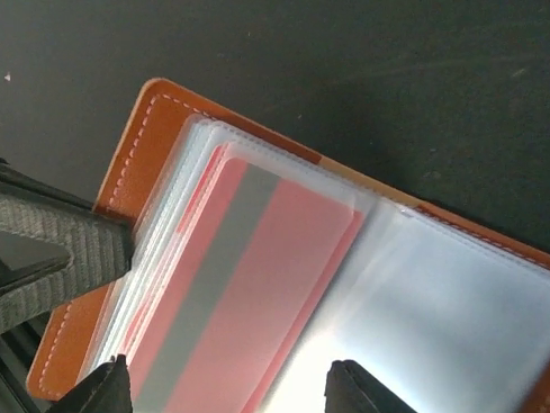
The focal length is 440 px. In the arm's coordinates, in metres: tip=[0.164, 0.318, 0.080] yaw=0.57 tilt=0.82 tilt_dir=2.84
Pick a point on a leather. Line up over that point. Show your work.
Leather: pixel (164, 106)
Spot straight below the gripper: (326, 354)
Offset right in the picture ≈ -0.024 m
Offset up in the picture ≈ 0.071 m
Picture right, in the arm's axes = (cos(yaw), sin(yaw)) = (cos(0.57), sin(0.57)) = (0.842, 0.540)
Picture up, in the arm's axes = (-sin(yaw), cos(yaw)) = (-0.540, 0.842)
Move = offset right · picture right + offset up · picture up = -0.024 · (0.842, 0.540) + 0.071 · (-0.540, 0.842) = (-0.059, 0.047) m
Goal = tip + move = (0.164, 0.318) + (-0.059, 0.047) = (0.105, 0.365) m
Length of the move = √((-0.059)² + 0.047²) = 0.075 m
Lined up already (within 0.02 m)? 0.075 ≥ 0.02, so no
